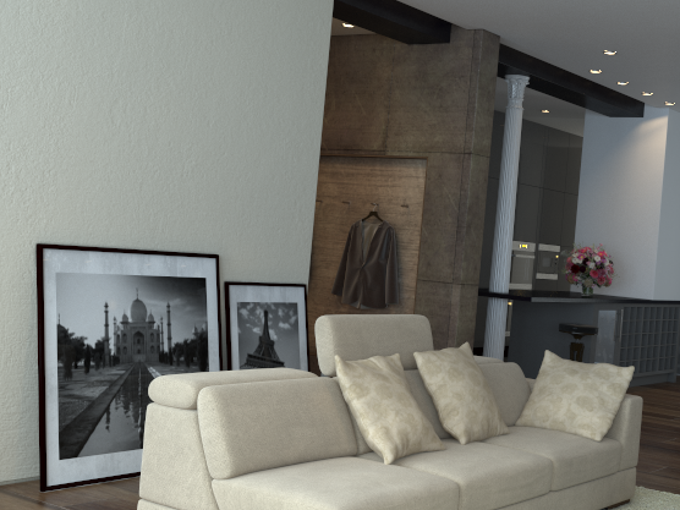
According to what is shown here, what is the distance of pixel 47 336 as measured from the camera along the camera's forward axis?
530cm

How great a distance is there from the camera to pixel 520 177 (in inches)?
527

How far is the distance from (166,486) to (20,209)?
171cm

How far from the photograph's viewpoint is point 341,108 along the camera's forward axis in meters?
9.07

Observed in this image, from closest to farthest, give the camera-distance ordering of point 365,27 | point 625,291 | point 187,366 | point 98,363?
1. point 98,363
2. point 187,366
3. point 365,27
4. point 625,291

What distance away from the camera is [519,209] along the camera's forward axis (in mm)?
13435

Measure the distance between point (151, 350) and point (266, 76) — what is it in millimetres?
1765

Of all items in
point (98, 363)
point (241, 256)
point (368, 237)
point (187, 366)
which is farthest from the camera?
point (368, 237)

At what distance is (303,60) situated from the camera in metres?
6.68

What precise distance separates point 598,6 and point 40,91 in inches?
148

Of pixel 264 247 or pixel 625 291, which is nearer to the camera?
pixel 264 247

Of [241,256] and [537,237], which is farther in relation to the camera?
[537,237]

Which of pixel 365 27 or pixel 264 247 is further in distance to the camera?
pixel 365 27

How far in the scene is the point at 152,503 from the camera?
4.28 meters

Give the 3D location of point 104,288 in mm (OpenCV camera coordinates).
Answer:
(-1170, 163, 5588)

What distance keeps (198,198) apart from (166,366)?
0.94 m

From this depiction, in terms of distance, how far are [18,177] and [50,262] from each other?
431mm

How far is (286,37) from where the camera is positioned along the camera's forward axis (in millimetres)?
6551

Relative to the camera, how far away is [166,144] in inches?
232

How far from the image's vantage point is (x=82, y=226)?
552 cm

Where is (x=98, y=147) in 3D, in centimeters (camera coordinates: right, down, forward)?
(-120, -54, 555)

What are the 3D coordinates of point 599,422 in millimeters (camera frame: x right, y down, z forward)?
(1317, 852, 5426)

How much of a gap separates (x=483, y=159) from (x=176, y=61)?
320cm
